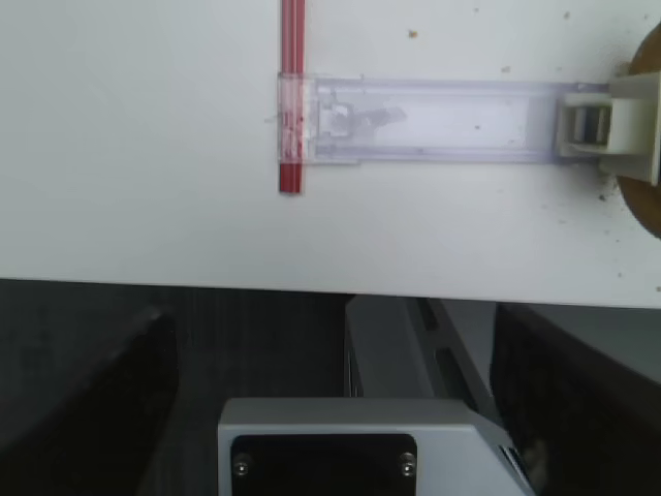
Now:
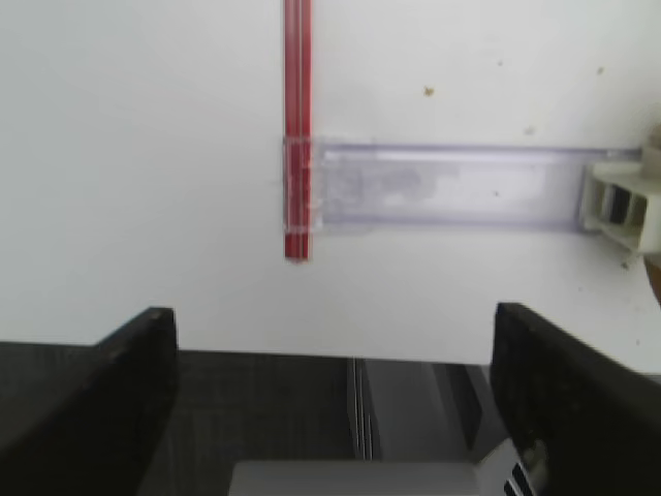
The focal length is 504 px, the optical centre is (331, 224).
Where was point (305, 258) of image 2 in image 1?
[298, 191]
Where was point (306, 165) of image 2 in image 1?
[299, 99]
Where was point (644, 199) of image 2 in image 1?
[610, 106]
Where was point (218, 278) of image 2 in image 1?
[215, 212]
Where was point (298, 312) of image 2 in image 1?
[292, 247]
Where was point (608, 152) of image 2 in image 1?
[579, 85]
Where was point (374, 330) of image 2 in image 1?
[364, 265]
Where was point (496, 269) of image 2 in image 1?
[479, 202]
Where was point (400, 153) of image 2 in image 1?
[387, 88]
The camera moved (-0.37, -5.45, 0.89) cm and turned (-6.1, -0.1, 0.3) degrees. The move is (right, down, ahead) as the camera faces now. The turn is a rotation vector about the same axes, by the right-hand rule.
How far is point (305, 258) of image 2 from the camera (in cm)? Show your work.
Match in image 1: (298, 191)
Lens distortion: small
Corrected for the turn = (298, 191) rotated by (6.1, 0.1, -0.3) degrees = (298, 137)
Disparity in y = 137 − 258 = -121 px
Pixels from centre = 137 − 224 = -87 px
Depth = (focal length × move down − pixels from centre × move ahead) ÷ disparity = (504 × (-5.45) − (-87) × 0.89) ÷ (-121) = (-2746.8 − (-77.43)) ÷ (-121) = -2669.37 ÷ (-121) = 22.1 cm
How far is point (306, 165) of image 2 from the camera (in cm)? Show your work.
Match in image 1: (299, 99)
Lens distortion: small
Corrected for the turn = (299, 99) rotated by (6.1, 0.1, -0.3) degrees = (298, 40)
Disparity in y = 40 − 165 = -125 px
Pixels from centre = 40 − 224 = -184 px
Depth = (focal length × move down − pixels from centre × move ahead) ÷ disparity = (504 × (-5.45) − (-184) × 0.89) ÷ (-125) = (-2746.8 − (-163.76)) ÷ (-125) = -2583.04 ÷ (-125) = 20.7 cm
